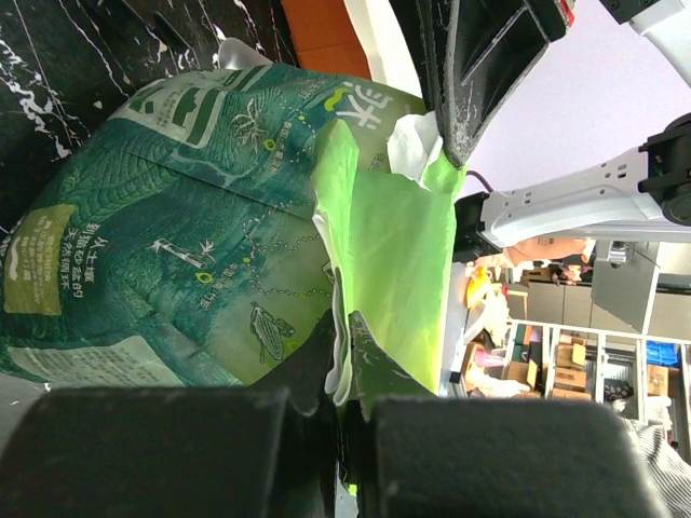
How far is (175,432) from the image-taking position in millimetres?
31

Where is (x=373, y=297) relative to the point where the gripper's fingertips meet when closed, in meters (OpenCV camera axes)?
(0.012, -0.006, 0.012)

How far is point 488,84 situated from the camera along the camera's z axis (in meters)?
0.192

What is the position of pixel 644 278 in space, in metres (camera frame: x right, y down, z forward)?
(0.827, 0.045, 1.160)

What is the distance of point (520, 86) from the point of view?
2.451ft

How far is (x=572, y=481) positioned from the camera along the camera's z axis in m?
0.029

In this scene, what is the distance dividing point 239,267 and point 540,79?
29.36 inches

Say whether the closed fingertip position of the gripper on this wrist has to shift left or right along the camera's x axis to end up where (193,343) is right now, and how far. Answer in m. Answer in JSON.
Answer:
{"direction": "left", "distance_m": 0.053}

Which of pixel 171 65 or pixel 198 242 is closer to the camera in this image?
pixel 198 242

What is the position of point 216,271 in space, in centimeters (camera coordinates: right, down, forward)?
(-4.9, 0.3, 15.8)

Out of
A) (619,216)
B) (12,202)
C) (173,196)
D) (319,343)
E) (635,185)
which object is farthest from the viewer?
(619,216)

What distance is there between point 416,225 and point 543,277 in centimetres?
505.3

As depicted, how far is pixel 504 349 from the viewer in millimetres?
4420

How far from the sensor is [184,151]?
7.17 inches

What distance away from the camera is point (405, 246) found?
17.3 cm

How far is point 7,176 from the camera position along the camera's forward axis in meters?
0.213

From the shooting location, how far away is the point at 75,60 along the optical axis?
0.237 m

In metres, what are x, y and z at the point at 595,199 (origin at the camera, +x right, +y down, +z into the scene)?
(0.274, -0.071, 0.461)

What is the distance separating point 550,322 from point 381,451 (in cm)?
497.5

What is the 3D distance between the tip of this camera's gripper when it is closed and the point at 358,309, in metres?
0.010

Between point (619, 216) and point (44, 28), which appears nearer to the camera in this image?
point (44, 28)

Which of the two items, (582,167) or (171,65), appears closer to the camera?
(171,65)

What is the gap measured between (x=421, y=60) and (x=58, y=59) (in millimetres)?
198

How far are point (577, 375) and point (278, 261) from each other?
466.8 centimetres

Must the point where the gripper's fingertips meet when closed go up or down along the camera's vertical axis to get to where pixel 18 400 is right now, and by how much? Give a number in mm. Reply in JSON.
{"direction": "down", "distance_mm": 55}

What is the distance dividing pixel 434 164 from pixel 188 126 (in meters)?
0.111

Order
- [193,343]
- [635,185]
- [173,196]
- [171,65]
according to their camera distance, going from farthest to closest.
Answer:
[635,185] → [171,65] → [173,196] → [193,343]
